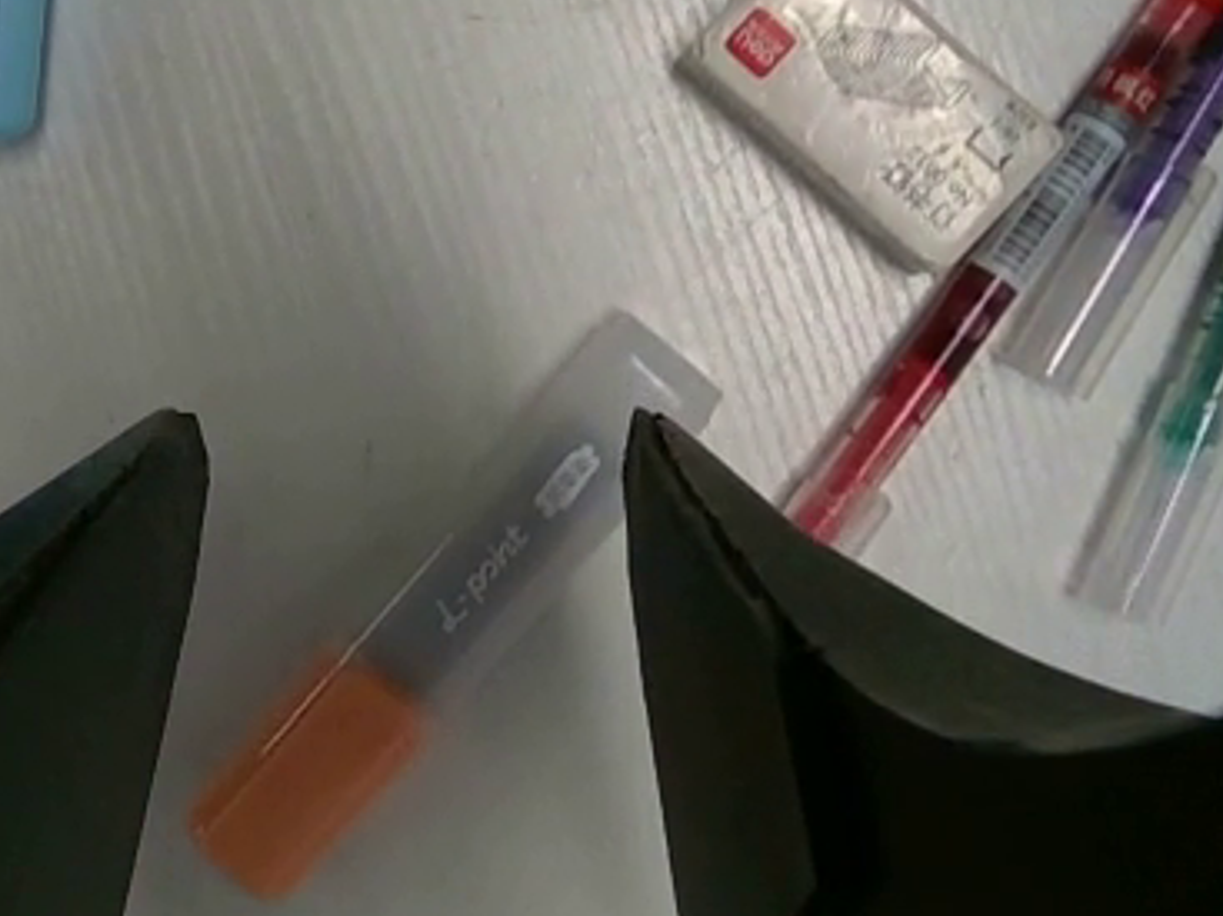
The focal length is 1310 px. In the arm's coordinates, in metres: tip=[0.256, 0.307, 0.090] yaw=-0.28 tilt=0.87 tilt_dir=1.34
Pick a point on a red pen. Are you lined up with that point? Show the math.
Red pen: pixel (841, 504)
Where the gripper would land, going straight down: (455, 388)
Offset right in the image ≈ 0.064 m
Offset up in the image ≈ -0.018 m
Image right, in the arm's axes = (cos(yaw), sin(yaw)) = (cos(-0.28), sin(-0.28)) = (0.961, -0.276)
Image up, in the arm's axes = (-sin(yaw), cos(yaw)) = (0.276, 0.961)
Move = offset right * image right + offset up * image up = 0.064 * (0.961, -0.276) + (-0.018) * (0.276, 0.961) = (0.057, -0.035) m
New position = tip + move = (0.256, 0.307) + (0.057, -0.035) = (0.313, 0.272) m
Length of the move = sqrt(0.057^2 + (-0.035)^2) = 0.067 m
Lined up (within 0.02 m)? 0.067 >= 0.02, so no
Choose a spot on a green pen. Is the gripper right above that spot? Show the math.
Green pen: pixel (1204, 404)
Where the gripper would land, going straight down: (455, 388)
Offset right in the image ≈ 0.124 m
Offset up in the image ≈ -0.001 m
Image right, in the arm's axes = (cos(yaw), sin(yaw)) = (cos(-0.28), sin(-0.28)) = (0.961, -0.276)
Image up, in the arm's axes = (-sin(yaw), cos(yaw)) = (0.276, 0.961)
Move = offset right * image right + offset up * image up = 0.124 * (0.961, -0.276) + (-0.001) * (0.276, 0.961) = (0.119, -0.035) m
New position = tip + move = (0.256, 0.307) + (0.119, -0.035) = (0.375, 0.272) m
Length of the move = sqrt(0.119^2 + (-0.035)^2) = 0.124 m
Lined up (within 0.02 m)? 0.124 >= 0.02, so no
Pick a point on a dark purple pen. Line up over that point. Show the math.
Dark purple pen: pixel (1078, 314)
Where the gripper would land, going straight down: (455, 388)
Offset right in the image ≈ 0.103 m
Offset up in the image ≈ 0.014 m
Image right, in the arm's axes = (cos(yaw), sin(yaw)) = (cos(-0.28), sin(-0.28)) = (0.961, -0.276)
Image up, in the arm's axes = (-sin(yaw), cos(yaw)) = (0.276, 0.961)
Move = offset right * image right + offset up * image up = 0.103 * (0.961, -0.276) + 0.014 * (0.276, 0.961) = (0.103, -0.015) m
New position = tip + move = (0.256, 0.307) + (0.103, -0.015) = (0.359, 0.292) m
Length of the move = sqrt(0.103^2 + (-0.015)^2) = 0.104 m
Lined up to begin with (within 0.02 m)? 0.104 >= 0.02, so no
